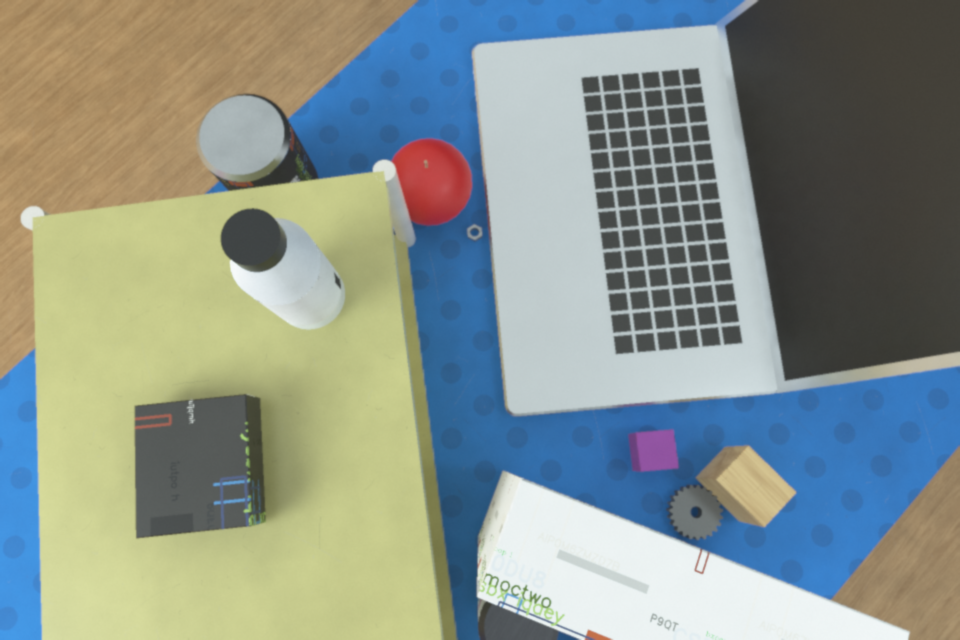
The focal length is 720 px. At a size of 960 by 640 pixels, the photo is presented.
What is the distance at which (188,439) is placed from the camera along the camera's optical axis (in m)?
0.439

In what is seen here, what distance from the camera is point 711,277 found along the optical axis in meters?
0.639

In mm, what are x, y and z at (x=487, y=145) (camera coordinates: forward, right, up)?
(663, 7, 161)

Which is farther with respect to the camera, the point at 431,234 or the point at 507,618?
the point at 431,234

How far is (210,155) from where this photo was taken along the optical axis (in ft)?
1.828

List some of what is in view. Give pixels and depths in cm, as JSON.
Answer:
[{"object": "block", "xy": [653, 450], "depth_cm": 59.1}, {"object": "bottle", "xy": [282, 268], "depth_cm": 37.8}]

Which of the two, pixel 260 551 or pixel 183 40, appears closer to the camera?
pixel 260 551

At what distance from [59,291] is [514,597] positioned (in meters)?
0.368

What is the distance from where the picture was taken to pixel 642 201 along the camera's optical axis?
25.67 inches

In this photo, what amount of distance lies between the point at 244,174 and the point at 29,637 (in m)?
0.421

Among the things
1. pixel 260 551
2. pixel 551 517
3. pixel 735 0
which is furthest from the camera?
pixel 735 0

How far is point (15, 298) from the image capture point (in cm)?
158.0

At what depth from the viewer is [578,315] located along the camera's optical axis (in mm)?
633

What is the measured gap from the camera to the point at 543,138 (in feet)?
2.181

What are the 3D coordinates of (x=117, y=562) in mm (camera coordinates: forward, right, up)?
(454, -228, -153)

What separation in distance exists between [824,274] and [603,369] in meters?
0.193

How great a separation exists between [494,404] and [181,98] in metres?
1.389

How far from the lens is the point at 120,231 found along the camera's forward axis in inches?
19.51
